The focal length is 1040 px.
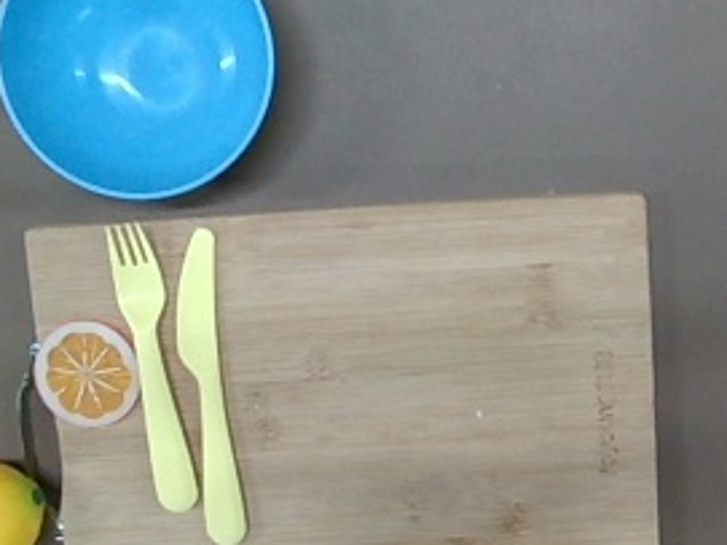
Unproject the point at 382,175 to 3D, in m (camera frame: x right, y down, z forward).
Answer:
(0.011, -0.052, 0.561)

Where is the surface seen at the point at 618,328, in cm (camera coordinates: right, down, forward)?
(13.7, 3.0, 54.5)

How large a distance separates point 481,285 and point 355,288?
0.220ft

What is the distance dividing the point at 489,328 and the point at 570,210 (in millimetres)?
76

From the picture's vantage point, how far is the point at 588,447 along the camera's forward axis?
557 millimetres

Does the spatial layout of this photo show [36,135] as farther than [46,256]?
No

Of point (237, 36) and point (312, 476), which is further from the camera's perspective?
point (312, 476)

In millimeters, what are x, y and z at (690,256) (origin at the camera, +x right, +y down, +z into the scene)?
(177, -9, 546)

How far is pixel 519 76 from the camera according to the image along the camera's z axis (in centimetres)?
54.5

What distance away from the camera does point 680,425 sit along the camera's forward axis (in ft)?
1.834

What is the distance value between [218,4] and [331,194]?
4.41 inches

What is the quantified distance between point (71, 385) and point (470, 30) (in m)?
0.284

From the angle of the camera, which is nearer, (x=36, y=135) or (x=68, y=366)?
(x=36, y=135)

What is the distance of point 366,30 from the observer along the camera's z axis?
552 mm

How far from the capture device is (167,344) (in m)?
0.572

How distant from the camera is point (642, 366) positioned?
54.7 cm

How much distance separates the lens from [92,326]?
57.4 centimetres

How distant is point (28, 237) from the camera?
575 mm

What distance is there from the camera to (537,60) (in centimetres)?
54.3

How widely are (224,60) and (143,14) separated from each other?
1.81 inches

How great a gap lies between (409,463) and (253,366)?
0.099 meters
